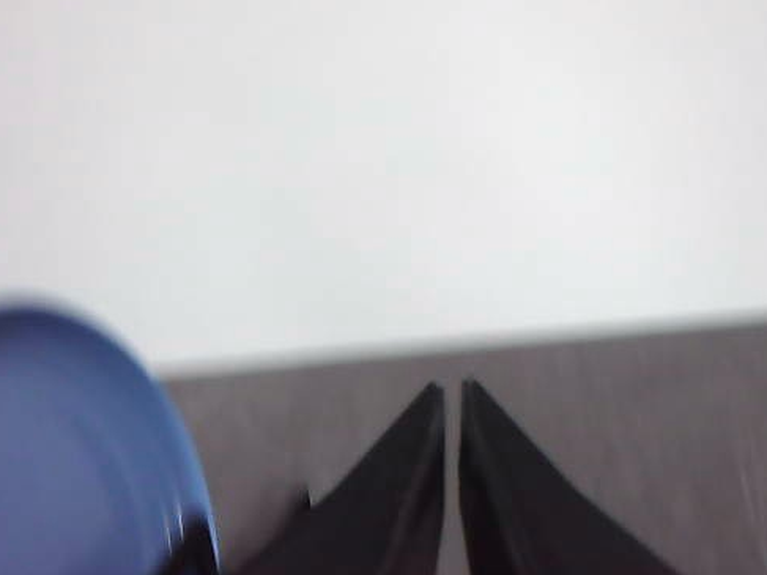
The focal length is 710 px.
Report the horizontal and vertical correction that brings the gripper in line with the blue plate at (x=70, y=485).
Answer: 18.0cm left; 16.1cm down.
Could you estimate how far the blue plate is from the camera?
Answer: 33.8cm.
